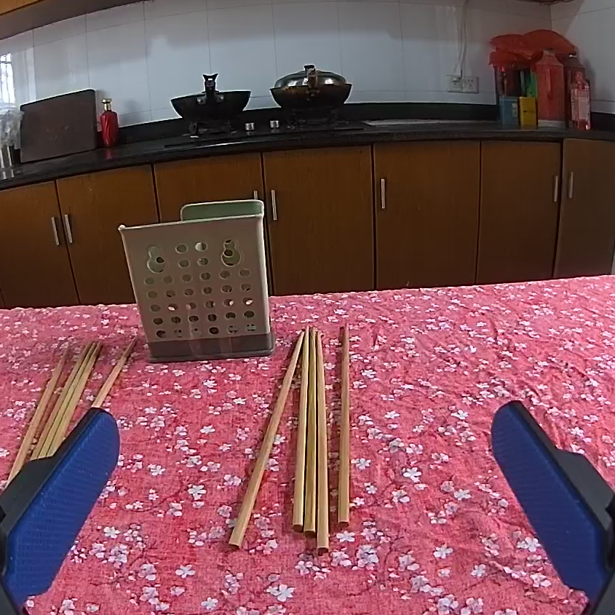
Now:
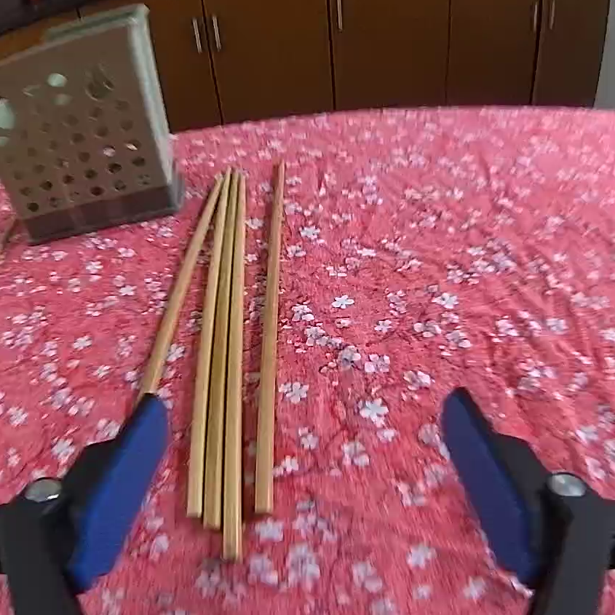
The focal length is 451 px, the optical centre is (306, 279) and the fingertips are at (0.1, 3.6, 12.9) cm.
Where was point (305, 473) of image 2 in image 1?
[368, 506]
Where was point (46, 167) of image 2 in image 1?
[179, 306]
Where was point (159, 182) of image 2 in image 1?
[261, 330]
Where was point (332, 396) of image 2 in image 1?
[386, 466]
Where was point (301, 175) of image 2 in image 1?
[361, 335]
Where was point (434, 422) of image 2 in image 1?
[451, 480]
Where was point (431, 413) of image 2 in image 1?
[449, 475]
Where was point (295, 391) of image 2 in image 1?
[361, 462]
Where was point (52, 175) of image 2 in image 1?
[182, 313]
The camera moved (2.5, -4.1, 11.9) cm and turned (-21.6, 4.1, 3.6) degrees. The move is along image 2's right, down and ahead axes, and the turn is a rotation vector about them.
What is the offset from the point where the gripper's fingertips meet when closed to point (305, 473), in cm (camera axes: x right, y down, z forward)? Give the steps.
Match in image 1: (368, 506)
Lens distortion: too large to triangulate
Depth ≈ 16.5 cm
Right of the camera ≈ 0.0 cm
Down from the camera ≈ 7.6 cm
From the fingertips = (right, down, depth) − fingertips = (0.0, 7.6, 16.5) − (0.1, 3.6, 12.9) = (-0.1, 4.0, 3.6) cm
Is that point where the fingertips would close? no
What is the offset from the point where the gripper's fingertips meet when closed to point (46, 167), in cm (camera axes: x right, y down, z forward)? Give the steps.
Match in image 1: (179, 306)
Lens distortion: too large to triangulate
Depth ≈ 25.6 cm
Right of the camera ≈ -17.2 cm
Down from the camera ≈ -7.5 cm
From the fingertips = (right, down, depth) − fingertips = (-17.2, -7.5, 25.6) − (0.1, 3.6, 12.9) = (-17.3, -11.1, 12.7) cm
Is that point where the fingertips would close? no
